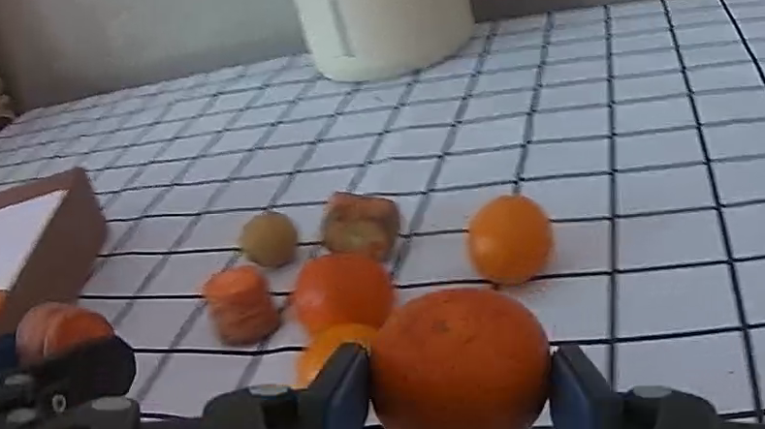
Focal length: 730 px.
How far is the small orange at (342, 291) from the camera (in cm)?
27.9
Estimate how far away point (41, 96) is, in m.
0.782
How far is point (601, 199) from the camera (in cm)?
33.5
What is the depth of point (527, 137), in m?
0.407
